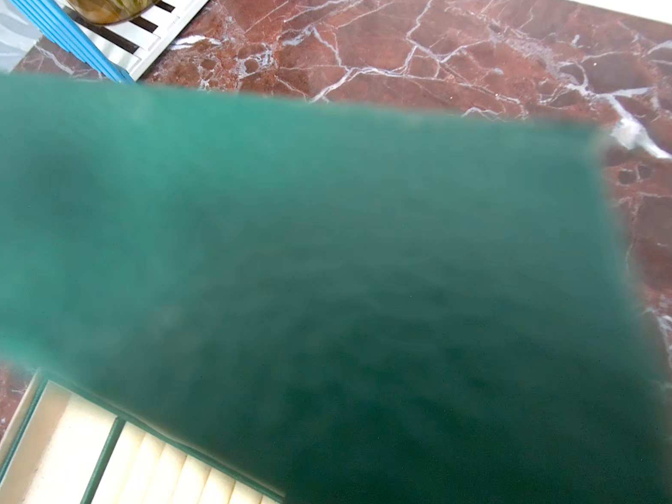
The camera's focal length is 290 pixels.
Query: From this vantage point, how far off is pixel <470, 111>?
(A) 370 millimeters
(B) 249 millimeters
Result: B
Query: Not the pixel distance, the real one: how far is pixel <645, 237> from pixel <638, 139>?
(A) 72 millimeters
(B) 295 millimeters
(C) 36 millimeters
(D) 146 millimeters
Result: A
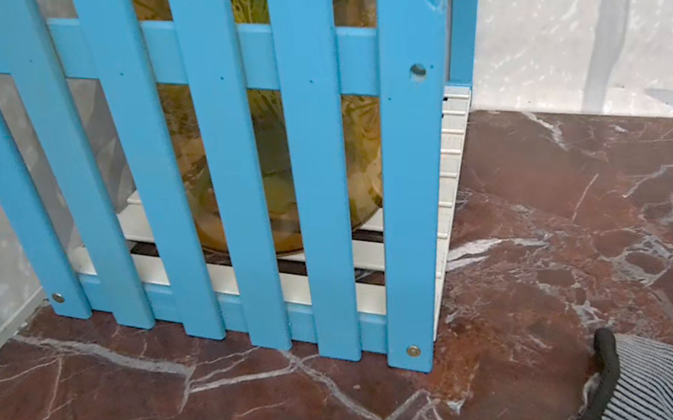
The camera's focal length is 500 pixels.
Query: From this vantage point, how far off is pixel <290, 306>?
(A) 154 millimeters
(B) 395 millimeters
(C) 247 millimeters
(D) 632 millimeters
Result: C
Query: Not the pixel distance, the real one: how far is pixel <238, 394> from pixel <397, 353>?
(A) 76 millimeters
(B) 110 millimeters
Result: A
